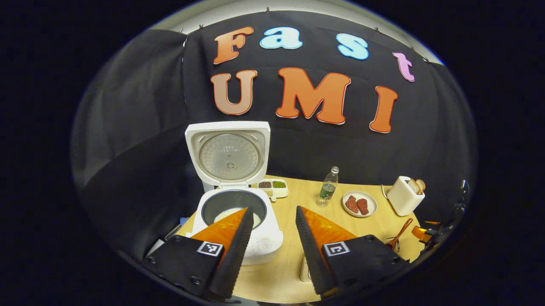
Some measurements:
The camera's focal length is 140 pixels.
> What's the distance from my viewpoint to the white rice cooker located at <268, 228>? Use centimetres. Return JSON.
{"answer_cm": 30.3}
> What's the distance from my viewpoint to the small divided dish located at <272, 187>? Use centimetres. Return JSON.
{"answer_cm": 69.2}
> What's the distance from my viewpoint to the surface at <227, 78>? Use centimetres. Return JSON.
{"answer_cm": 67.6}
> What's the distance from my viewpoint to the surface at <366, 153>? Use centimetres. Return JSON.
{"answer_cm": 61.3}
> What's the distance from my viewpoint to the surface at <219, 167>? Use centimetres. Return JSON.
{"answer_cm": 41.8}
> What's the distance from my viewpoint to the surface at <262, 243>? Use centimetres. Return JSON.
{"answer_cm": 25.1}
> I wonder if the surface at <237, 79> is further away from the camera than the surface at <367, 220>. Return JSON.
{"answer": true}
> Distance of the surface at <200, 158> from the lens? Use centimetres. Return JSON.
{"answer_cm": 38.2}
